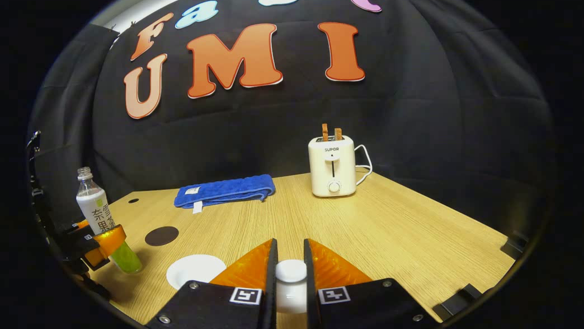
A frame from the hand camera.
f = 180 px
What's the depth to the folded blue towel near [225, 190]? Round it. Around 62 cm
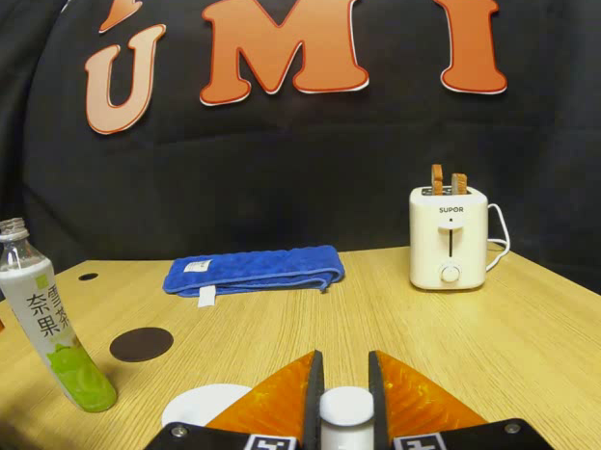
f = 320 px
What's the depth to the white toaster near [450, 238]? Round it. Around 45 cm
